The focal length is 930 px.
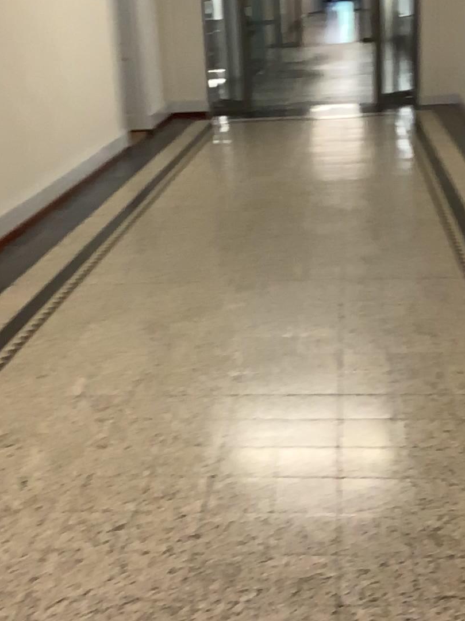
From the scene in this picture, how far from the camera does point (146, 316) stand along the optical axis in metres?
4.48

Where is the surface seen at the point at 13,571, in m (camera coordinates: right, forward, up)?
(-0.59, 2.60, -0.70)

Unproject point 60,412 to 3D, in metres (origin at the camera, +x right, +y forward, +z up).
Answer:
(-0.64, 3.53, -0.38)

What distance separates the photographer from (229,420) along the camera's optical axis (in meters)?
3.38

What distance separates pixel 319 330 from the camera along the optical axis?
4.17 metres

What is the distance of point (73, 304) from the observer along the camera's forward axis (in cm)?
470

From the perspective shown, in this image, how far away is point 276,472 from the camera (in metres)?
3.01

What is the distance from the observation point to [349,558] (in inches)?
101

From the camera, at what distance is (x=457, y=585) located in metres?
2.42

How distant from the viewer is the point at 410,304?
4.41 metres

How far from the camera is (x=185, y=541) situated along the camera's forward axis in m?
2.68
